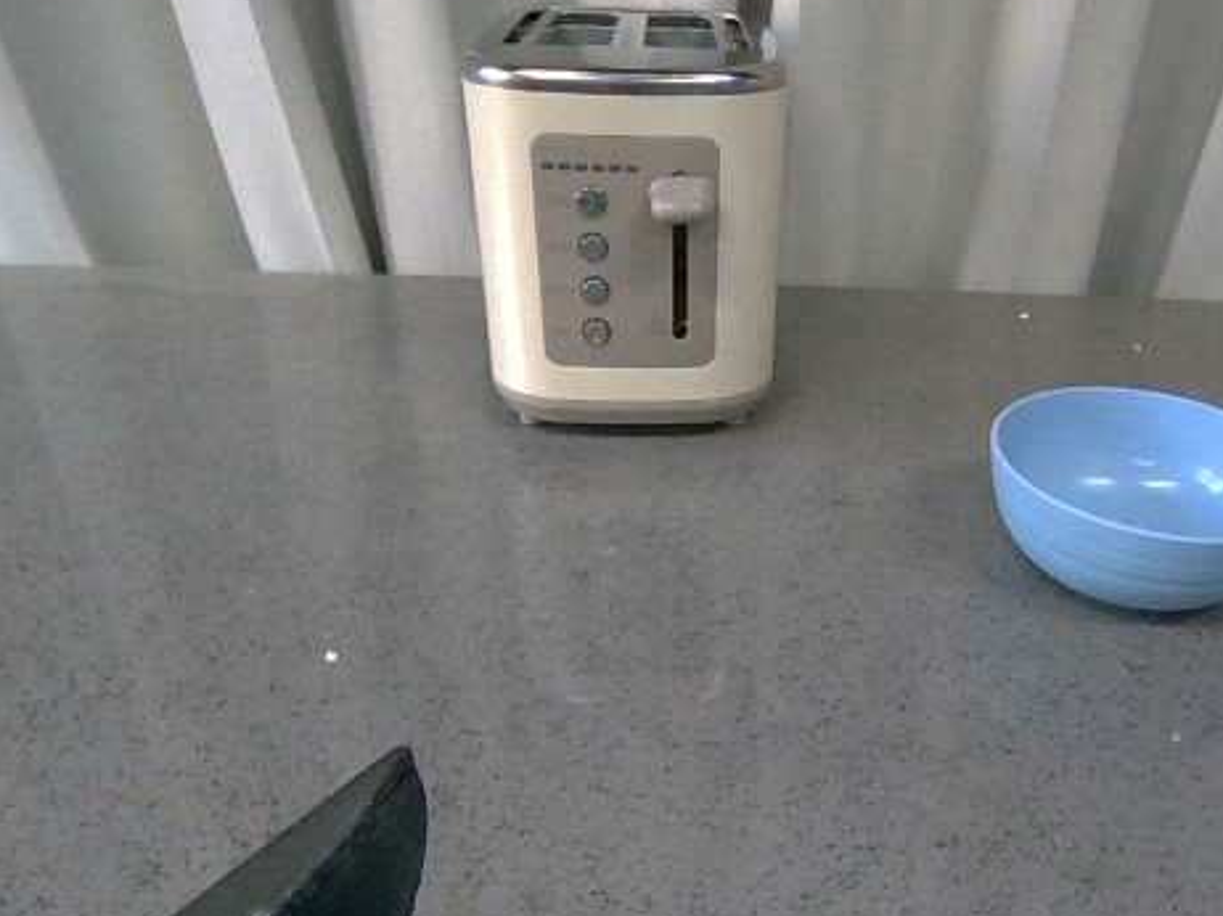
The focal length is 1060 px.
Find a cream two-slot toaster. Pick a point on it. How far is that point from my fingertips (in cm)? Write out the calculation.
Where the fingertips would meet: at (848, 789), depth ~ 10.2 cm
Cream two-slot toaster: at (626, 125), depth ~ 46.2 cm
Ahead = object depth - fingertip depth = 46.2 - 10.2 = 36.0 cm
Right of the fingertips ~ -6.6 cm
Down from the fingertips ~ -21.5 cm
Distance = sqrt(ahead**2 + right**2 + down**2) = sqrt(36.0**2 + (-6.6)**2 + (-21.5)**2) = 42.4 cm
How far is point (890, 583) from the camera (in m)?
0.451
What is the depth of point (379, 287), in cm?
74.5
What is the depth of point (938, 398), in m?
0.615
